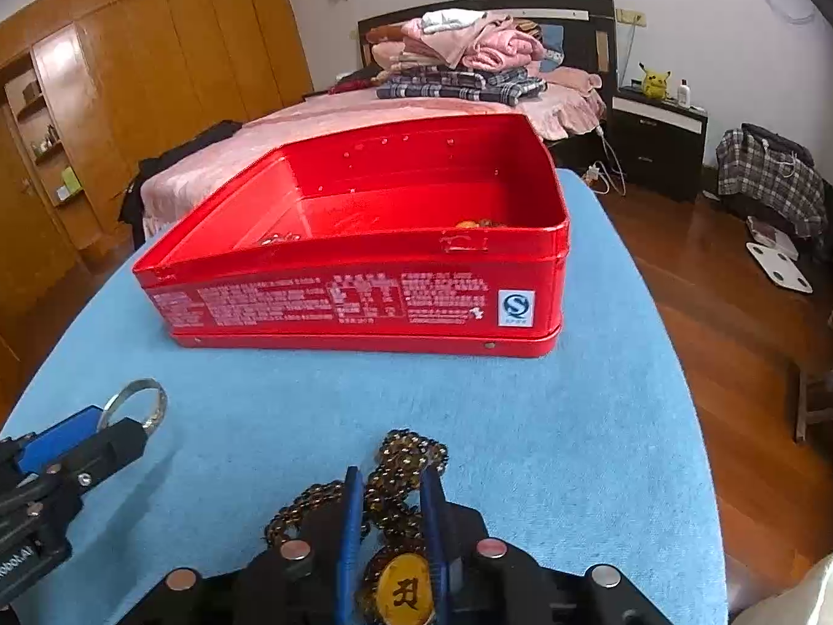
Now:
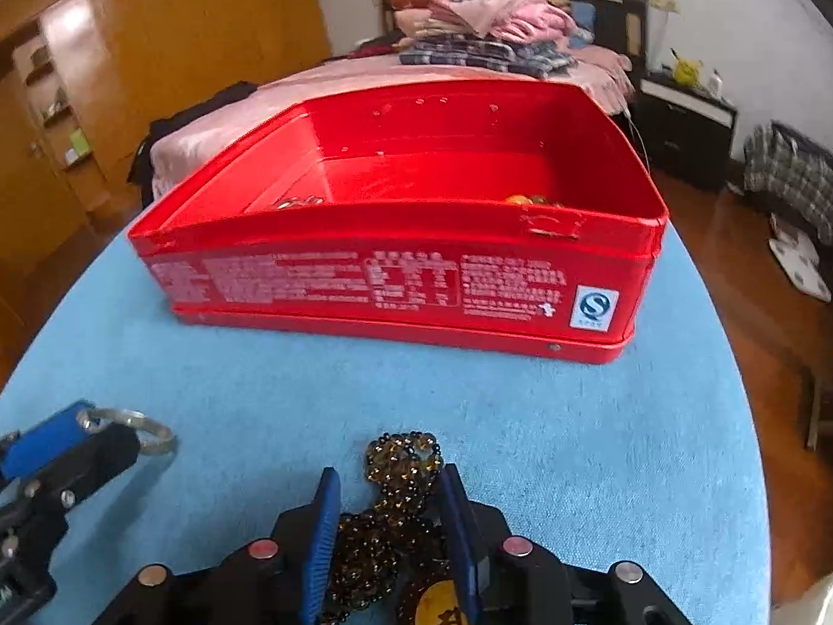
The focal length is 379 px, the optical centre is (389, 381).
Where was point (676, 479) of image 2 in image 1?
[606, 449]
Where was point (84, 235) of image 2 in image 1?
[77, 273]
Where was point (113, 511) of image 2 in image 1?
[120, 504]
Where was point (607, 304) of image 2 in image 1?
[526, 303]
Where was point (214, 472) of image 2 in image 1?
[209, 465]
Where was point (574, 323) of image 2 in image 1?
[502, 322]
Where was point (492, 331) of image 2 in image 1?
[434, 336]
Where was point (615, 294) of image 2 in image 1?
[532, 294]
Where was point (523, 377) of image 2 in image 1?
[463, 373]
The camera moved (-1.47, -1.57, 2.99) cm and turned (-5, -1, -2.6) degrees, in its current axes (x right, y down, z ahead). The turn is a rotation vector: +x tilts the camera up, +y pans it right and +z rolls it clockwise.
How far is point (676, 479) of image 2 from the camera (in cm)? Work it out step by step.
Match in image 1: (606, 449)
Lens distortion: too large to triangulate
Depth by eye ≈ 10.5 cm
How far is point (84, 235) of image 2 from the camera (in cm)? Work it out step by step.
Match in image 1: (77, 273)
Lens distortion: too large to triangulate
Depth by eye ≈ 219.7 cm
